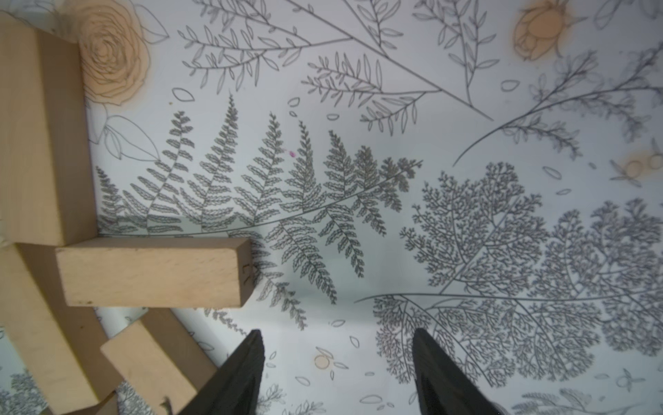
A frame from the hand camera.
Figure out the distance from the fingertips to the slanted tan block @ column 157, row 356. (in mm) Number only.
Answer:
81
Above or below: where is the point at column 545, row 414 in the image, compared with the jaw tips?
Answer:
below
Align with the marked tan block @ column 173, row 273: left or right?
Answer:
left
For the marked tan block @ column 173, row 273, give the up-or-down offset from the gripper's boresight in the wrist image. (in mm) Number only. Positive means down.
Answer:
-24
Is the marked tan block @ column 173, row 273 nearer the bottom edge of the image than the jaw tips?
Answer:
no
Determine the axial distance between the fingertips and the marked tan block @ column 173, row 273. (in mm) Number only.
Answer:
10
